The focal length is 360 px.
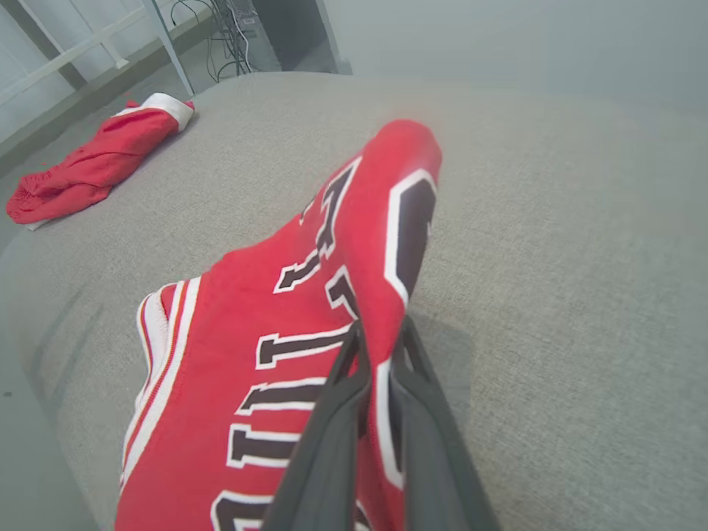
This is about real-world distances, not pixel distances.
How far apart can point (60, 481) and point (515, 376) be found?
1.017ft

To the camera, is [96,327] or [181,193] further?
[181,193]

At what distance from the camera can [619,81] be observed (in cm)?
53.6

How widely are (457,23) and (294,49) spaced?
1188mm

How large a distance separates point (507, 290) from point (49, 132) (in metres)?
2.636

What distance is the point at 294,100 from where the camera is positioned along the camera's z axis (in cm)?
46.1

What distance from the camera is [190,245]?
1.057 feet

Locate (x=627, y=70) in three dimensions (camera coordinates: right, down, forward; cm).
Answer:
(39.7, -28.5, 52.0)

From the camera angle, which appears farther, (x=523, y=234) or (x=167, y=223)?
(x=167, y=223)

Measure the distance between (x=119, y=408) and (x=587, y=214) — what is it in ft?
1.102

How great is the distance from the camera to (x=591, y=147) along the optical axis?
26.2 cm

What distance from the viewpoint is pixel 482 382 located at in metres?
0.173

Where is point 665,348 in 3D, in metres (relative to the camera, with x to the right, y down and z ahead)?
(0.145, 0.038, 0.157)

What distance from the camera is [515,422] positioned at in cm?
15.7

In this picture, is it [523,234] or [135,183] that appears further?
[135,183]

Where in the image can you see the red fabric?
(318, 296)

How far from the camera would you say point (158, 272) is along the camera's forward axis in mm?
316

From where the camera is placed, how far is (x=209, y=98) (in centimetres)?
56.3
